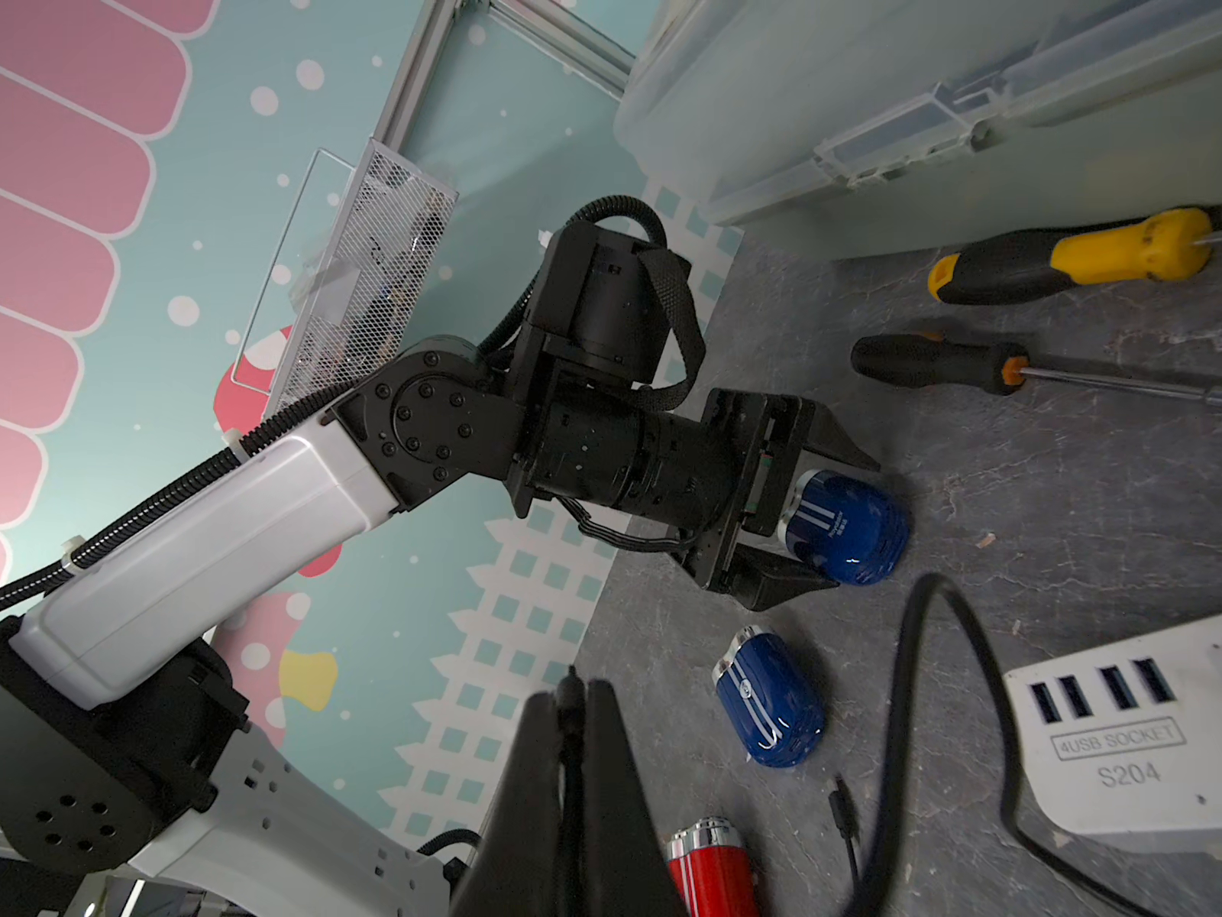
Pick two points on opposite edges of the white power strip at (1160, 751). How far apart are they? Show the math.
Physical span ≈ 6.9 cm
Opposite edges: (1157, 632), (1163, 851)
Span in pixels = √((1163 − 1157)² + (851 − 632)²) = 219 px
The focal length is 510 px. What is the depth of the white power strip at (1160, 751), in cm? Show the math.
Depth = focal length × physical span ÷ span in pixels = 510 × 6.9 ÷ 219 = 16.1 cm
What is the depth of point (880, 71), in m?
0.217
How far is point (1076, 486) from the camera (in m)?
0.225
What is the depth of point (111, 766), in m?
0.227
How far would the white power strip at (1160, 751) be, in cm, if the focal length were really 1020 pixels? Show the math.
Depth = focal length × physical span ÷ span in pixels = 1020 × 6.9 ÷ 219 = 32.1 cm
